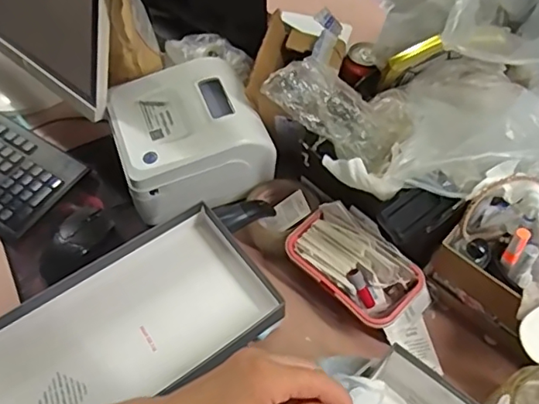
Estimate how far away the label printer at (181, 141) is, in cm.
75.4
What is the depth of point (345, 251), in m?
0.658
